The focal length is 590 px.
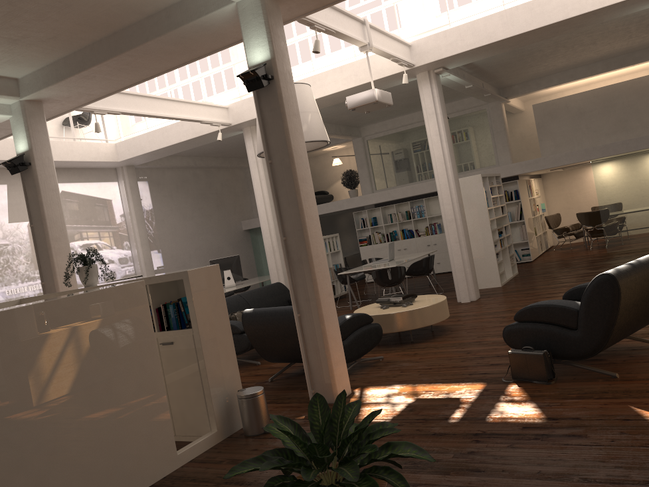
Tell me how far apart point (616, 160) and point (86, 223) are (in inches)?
578

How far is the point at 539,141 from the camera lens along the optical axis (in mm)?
18127

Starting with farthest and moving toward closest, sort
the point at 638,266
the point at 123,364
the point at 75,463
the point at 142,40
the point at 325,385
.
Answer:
1. the point at 142,40
2. the point at 325,385
3. the point at 638,266
4. the point at 123,364
5. the point at 75,463

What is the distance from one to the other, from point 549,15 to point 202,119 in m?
7.45

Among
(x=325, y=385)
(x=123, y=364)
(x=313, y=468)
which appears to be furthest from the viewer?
(x=325, y=385)

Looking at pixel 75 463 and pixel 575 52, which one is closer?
pixel 75 463

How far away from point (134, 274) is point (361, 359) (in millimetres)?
10803

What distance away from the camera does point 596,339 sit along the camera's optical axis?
6.15m

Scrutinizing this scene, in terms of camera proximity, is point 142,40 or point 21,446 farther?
point 142,40

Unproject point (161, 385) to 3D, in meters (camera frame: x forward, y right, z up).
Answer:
(5.87, -1.62, -1.41)

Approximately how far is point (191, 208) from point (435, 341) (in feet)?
41.1

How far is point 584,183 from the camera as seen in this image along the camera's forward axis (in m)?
20.8

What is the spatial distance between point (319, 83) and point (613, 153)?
8.46m

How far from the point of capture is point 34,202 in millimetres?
9423

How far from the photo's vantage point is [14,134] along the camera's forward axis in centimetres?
949

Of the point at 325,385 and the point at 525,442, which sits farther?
the point at 325,385

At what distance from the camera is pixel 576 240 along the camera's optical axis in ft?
69.2

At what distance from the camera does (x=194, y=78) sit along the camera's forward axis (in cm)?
1612

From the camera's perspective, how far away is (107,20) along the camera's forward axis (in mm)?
7745

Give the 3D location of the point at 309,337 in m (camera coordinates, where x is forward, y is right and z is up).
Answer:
(7.16, -0.19, -1.15)

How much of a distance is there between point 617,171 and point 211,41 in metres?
12.5

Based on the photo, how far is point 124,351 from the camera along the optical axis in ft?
18.2

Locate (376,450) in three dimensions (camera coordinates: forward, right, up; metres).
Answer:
(3.71, 0.33, -1.30)
